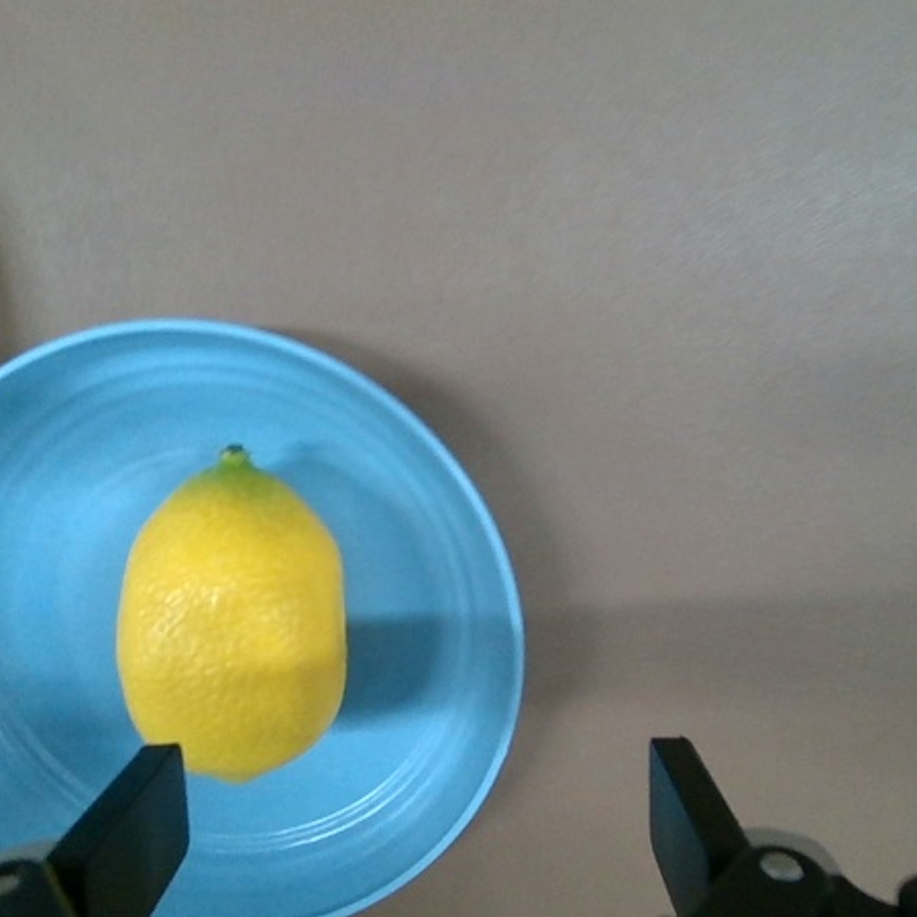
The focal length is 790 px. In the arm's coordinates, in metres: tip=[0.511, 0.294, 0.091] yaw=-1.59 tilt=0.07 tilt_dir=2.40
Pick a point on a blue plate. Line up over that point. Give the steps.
Blue plate: pixel (424, 565)
Spot straight below the gripper: (446, 612)
Gap right in the picture ~ -0.006 m
Gap up in the picture ~ 0.015 m
Picture right, in the arm's axes = (cos(yaw), sin(yaw)) = (cos(-1.59), sin(-1.59)) = (-0.019, -1.000)
Picture up, in the arm's axes = (-sin(yaw), cos(yaw)) = (1.000, -0.019)
Move = gap right * picture right + gap up * picture up = -0.006 * (-0.019, -1.000) + 0.015 * (1.000, -0.019) = (0.015, 0.006) m
Goal = tip + move = (0.511, 0.294) + (0.015, 0.006) = (0.526, 0.300) m
Length of the move = sqrt(0.015**2 + 0.006**2) = 0.016 m
Lined up before the move (within 0.02 m)? 0.016 < 0.02, so yes
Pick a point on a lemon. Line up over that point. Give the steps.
Lemon: pixel (233, 612)
Spot straight below the gripper: (446, 612)
Gap right in the picture ~ -0.050 m
Gap up in the picture ~ 0.017 m
Picture right, in the arm's axes = (cos(yaw), sin(yaw)) = (cos(-1.59), sin(-1.59)) = (-0.019, -1.000)
Picture up, in the arm's axes = (-sin(yaw), cos(yaw)) = (1.000, -0.019)
Move = gap right * picture right + gap up * picture up = -0.050 * (-0.019, -1.000) + 0.017 * (1.000, -0.019) = (0.018, 0.050) m
Goal = tip + move = (0.511, 0.294) + (0.018, 0.050) = (0.529, 0.344) m
Length of the move = sqrt(0.018**2 + 0.050**2) = 0.053 m
Lined up before the move (within 0.02 m)? 0.053 >= 0.02, so no
